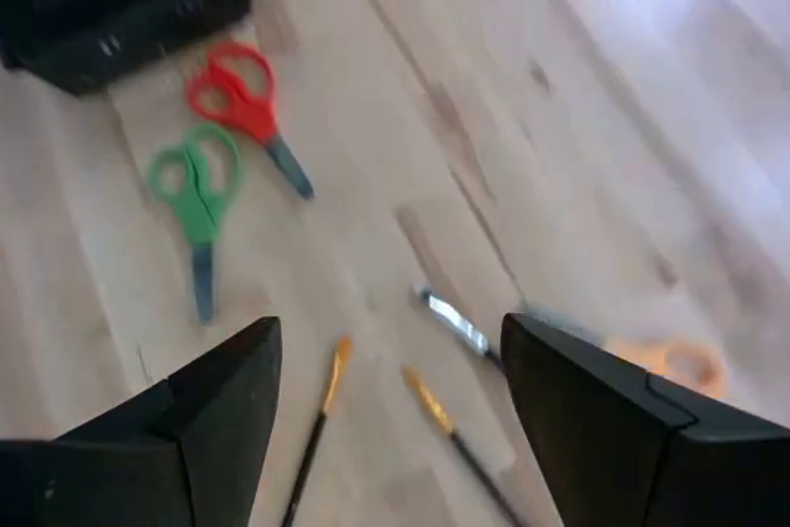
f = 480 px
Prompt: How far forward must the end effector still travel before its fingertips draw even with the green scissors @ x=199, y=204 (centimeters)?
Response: Roughly 18.1 cm

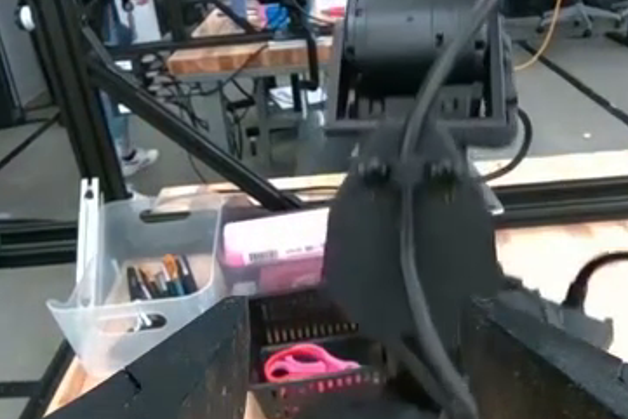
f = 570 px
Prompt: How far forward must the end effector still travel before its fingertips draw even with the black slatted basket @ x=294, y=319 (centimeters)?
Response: Roughly 34.7 cm

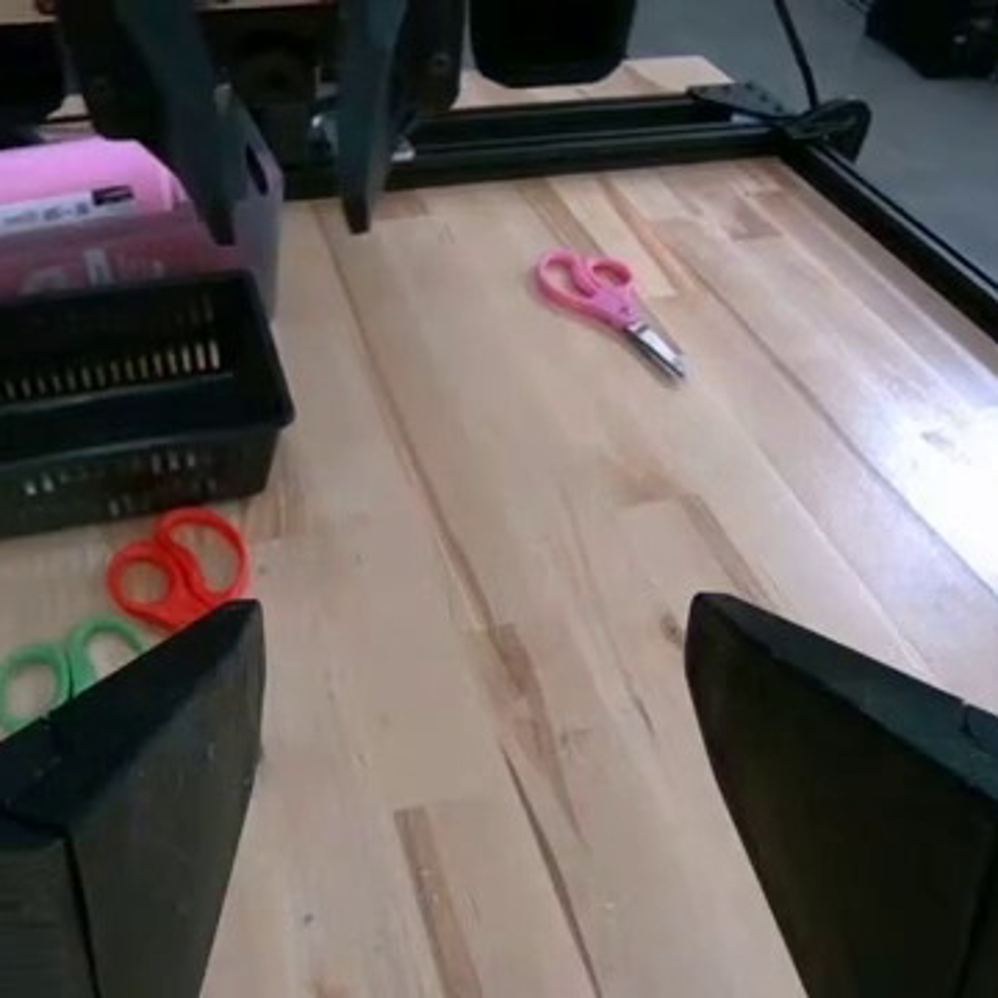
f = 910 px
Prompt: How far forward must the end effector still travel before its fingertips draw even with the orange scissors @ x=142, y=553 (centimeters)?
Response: Roughly 23.9 cm

